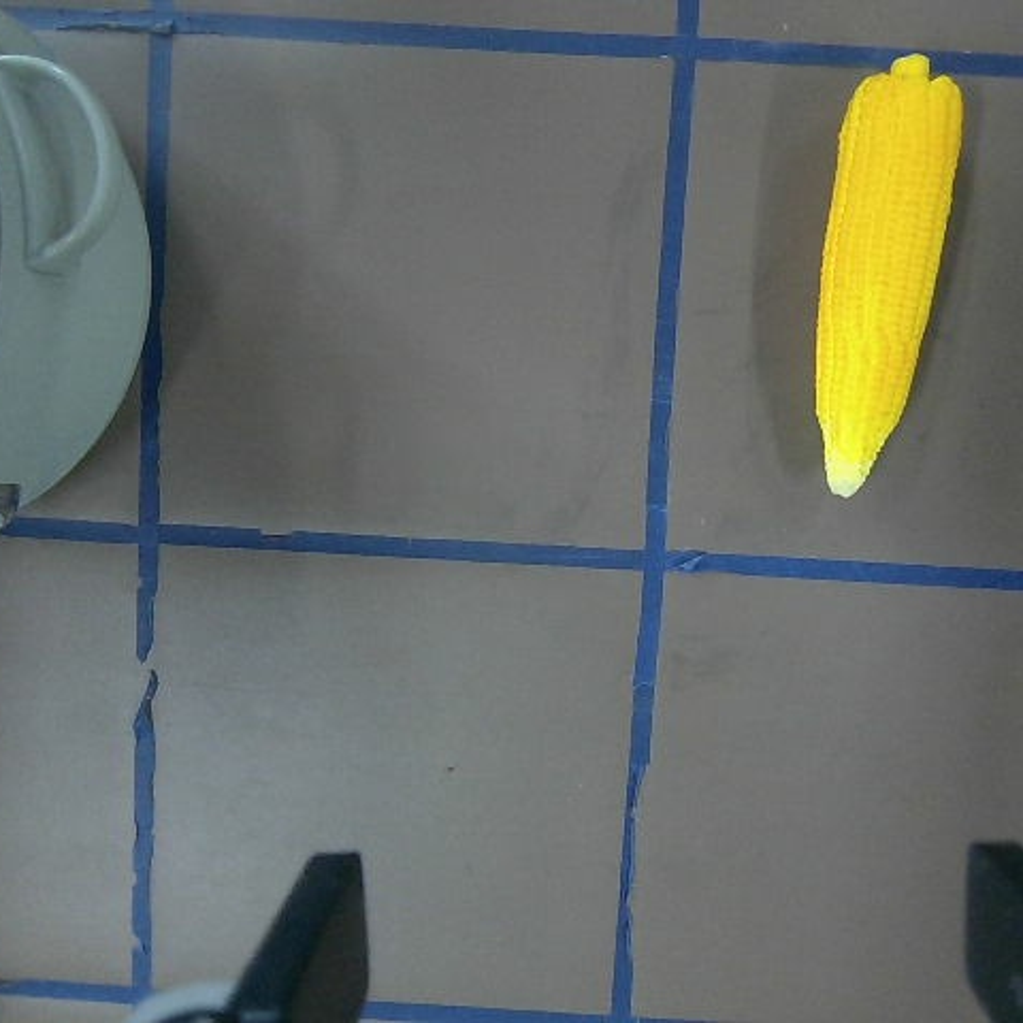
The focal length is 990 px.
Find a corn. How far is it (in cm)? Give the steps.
Location: (902, 128)
Opposite edges: (848, 494), (912, 55)
Size in pixels = √((912 - 848)² + (494 - 55)²) = 444 px
Physical size ≈ 18.8 cm
Depth = focal length × physical size / size in pixels = 990 × 18.8 / 444 = 41.9 cm
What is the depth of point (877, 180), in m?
0.412
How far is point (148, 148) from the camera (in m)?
0.455
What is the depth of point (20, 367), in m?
0.357
